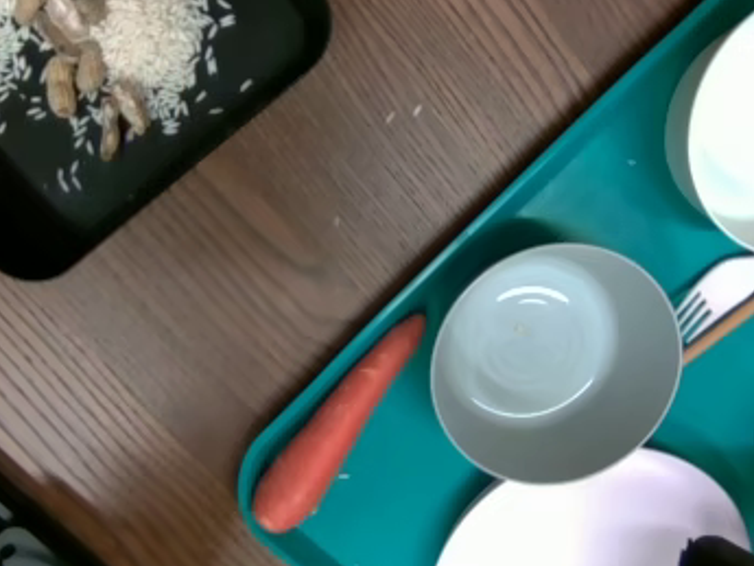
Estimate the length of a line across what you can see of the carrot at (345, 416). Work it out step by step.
Actual size ≈ 13.4 cm
Endpoints: (263, 527), (420, 317)
Size in the image = sqrt((420 - 263)^2 + (527 - 317)^2) = 262 px
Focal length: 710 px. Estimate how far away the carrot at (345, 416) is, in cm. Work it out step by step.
Distance from the camera = focal length * actual size / size in the image = 710 * 13.4 / 262 = 36.3 cm
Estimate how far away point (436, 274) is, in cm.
35.8
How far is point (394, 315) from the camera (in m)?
0.363
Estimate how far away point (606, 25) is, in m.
0.341
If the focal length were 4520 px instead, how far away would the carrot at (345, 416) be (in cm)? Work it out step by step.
Distance from the camera = focal length * actual size / size in the image = 4520 * 13.4 / 262 = 231.2 cm
